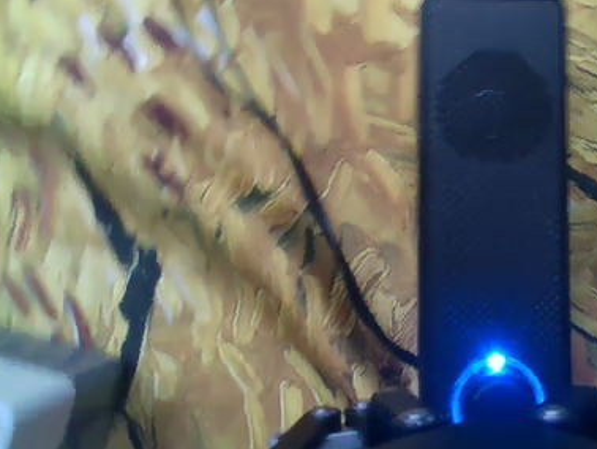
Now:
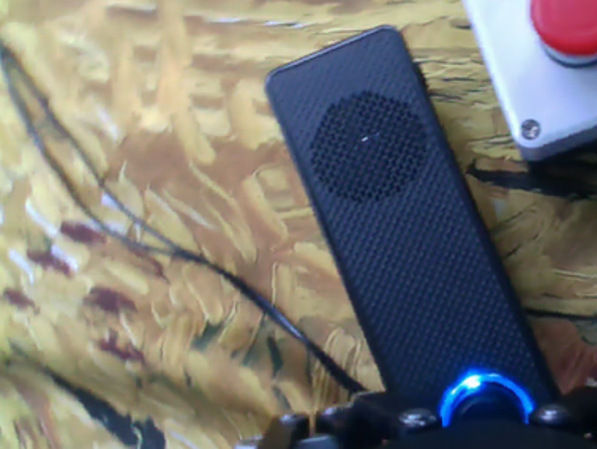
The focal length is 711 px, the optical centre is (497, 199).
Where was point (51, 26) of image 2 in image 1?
out of view
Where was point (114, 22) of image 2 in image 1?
out of view
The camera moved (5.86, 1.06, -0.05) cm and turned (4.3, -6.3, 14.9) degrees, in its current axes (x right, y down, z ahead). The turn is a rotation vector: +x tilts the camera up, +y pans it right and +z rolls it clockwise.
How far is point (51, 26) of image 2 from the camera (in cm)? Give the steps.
Match in image 1: out of view, so can't triangulate
Depth by eye ≈ 35.0 cm
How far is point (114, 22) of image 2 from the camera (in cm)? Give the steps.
Match in image 1: out of view, so can't triangulate
Depth by eye ≈ 34.7 cm
